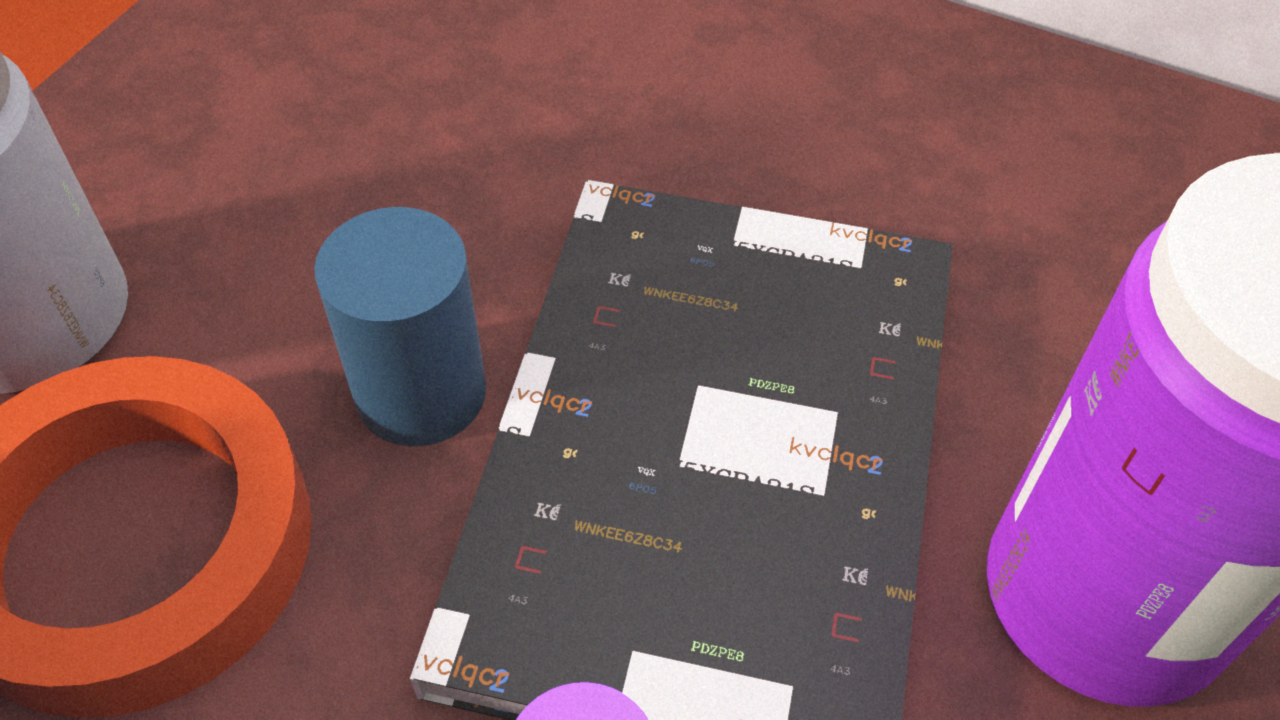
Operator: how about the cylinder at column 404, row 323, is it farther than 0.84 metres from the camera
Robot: no
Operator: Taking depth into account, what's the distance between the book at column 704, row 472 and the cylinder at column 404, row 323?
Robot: roughly 0.101 metres
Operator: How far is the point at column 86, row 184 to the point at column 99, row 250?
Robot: roughly 0.078 metres
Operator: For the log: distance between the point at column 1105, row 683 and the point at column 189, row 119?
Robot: roughly 0.389 metres
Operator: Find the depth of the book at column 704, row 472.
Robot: roughly 0.379 metres
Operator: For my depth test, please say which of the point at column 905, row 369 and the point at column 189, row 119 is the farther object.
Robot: the point at column 189, row 119
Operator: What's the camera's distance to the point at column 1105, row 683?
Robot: roughly 0.340 metres
